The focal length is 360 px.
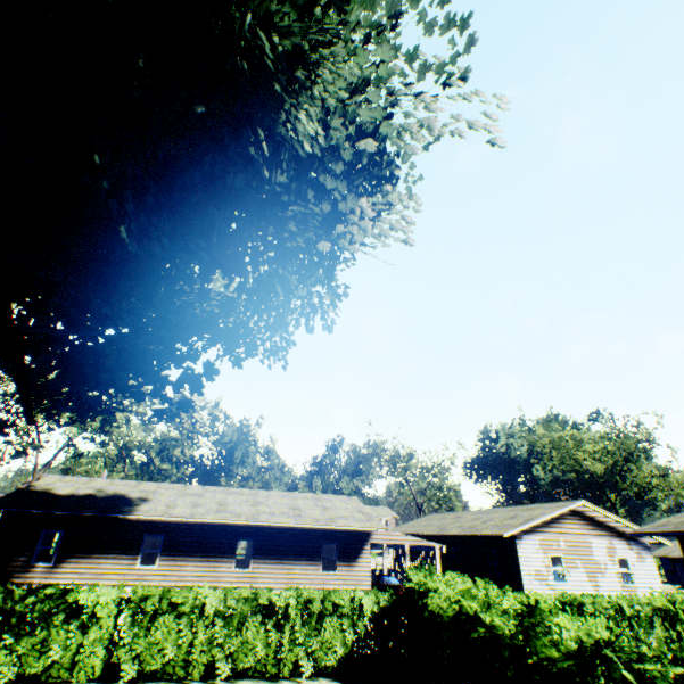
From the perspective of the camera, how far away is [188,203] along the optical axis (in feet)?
26.3

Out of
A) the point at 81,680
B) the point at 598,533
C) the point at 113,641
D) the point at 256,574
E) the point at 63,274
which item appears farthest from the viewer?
the point at 598,533

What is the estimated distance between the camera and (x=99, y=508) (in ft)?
63.3

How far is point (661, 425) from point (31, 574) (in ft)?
280

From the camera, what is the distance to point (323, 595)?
12.0 meters

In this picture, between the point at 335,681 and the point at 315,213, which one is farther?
the point at 335,681

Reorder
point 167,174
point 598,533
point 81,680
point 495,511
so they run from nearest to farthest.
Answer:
point 167,174
point 81,680
point 598,533
point 495,511

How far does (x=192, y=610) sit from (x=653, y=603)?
17.7 meters

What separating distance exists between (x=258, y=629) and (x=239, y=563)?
67.3ft

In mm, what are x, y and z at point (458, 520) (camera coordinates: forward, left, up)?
(31557, -9979, -15391)

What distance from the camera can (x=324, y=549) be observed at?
30.8 meters

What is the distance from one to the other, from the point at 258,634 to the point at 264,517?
34.4 feet

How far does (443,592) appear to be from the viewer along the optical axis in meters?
8.63

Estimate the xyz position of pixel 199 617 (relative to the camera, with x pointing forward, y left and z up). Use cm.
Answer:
(1085, 431, -831)

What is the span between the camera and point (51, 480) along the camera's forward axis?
22903 millimetres

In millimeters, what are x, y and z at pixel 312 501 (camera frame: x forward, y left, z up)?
(25775, 2135, -11299)

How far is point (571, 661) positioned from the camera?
139 inches

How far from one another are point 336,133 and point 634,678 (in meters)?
10.1

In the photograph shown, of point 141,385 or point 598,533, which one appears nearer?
point 141,385

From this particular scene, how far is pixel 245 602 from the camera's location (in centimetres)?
1142

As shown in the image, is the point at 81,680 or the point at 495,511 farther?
the point at 495,511

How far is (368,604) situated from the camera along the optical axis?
12088 mm

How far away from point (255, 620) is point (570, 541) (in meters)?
21.2
